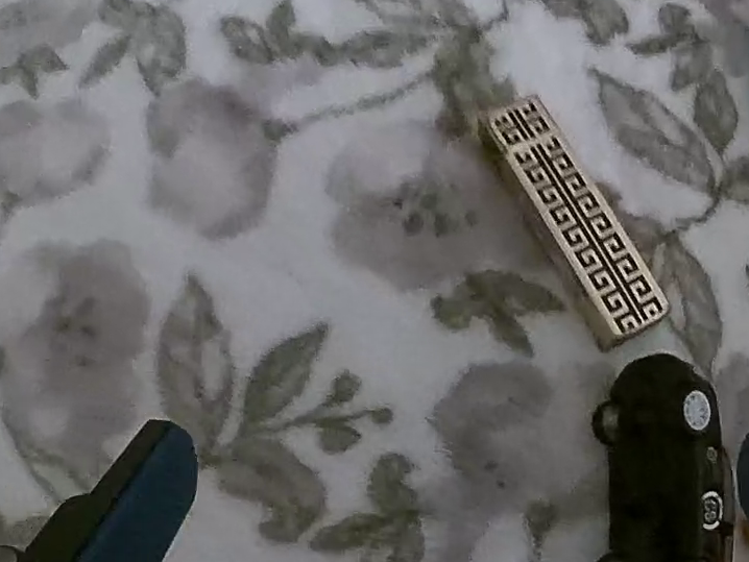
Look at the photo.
Hey, quick question: would the patterned metal bar be too wide for the gripper if the fingers open to 5.3 centimeters?
=> Nope
where is the black toy car at x=666, y=493 relative to the patterned metal bar at x=574, y=224 in camera left/right, up/down, forward/back terms? Measure in centimetres.
=> 2 to the right; 7 down; 4 back
